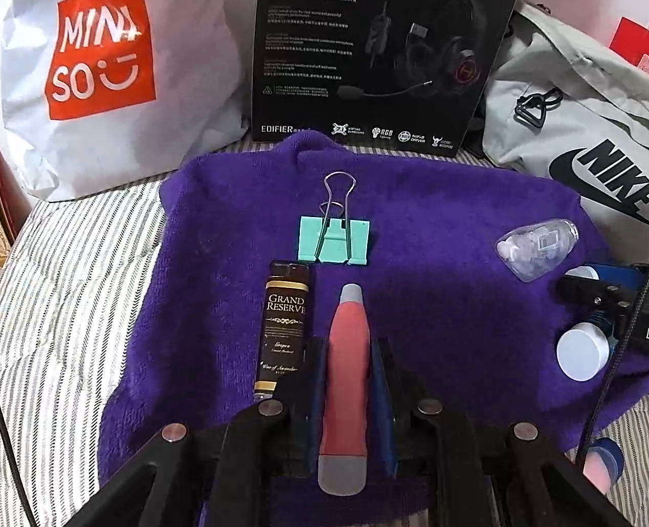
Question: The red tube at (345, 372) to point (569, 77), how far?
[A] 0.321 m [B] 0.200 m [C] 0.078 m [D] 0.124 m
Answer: [A]

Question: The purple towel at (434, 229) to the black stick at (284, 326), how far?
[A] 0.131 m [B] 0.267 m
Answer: [A]

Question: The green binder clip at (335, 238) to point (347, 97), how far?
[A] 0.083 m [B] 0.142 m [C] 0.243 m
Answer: [B]

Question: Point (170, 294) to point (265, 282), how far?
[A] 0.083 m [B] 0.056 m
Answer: [B]

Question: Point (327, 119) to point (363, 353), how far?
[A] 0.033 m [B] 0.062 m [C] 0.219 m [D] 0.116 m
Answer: [C]

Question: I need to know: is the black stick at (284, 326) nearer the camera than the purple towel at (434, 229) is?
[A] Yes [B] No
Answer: [A]

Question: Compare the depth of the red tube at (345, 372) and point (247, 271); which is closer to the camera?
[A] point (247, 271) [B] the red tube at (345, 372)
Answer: [B]

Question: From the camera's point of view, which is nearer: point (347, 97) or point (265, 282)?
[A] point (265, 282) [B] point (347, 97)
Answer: [A]

